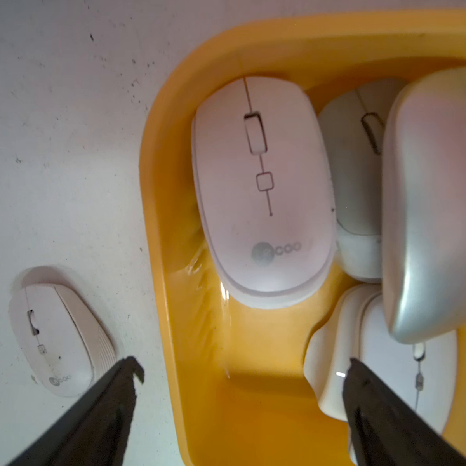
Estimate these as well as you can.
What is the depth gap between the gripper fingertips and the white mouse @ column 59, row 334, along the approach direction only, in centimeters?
That'd be 7.4 centimeters.

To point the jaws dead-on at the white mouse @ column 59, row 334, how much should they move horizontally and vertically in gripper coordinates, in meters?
You'd move 0.129 meters to the left and 0.061 meters down.

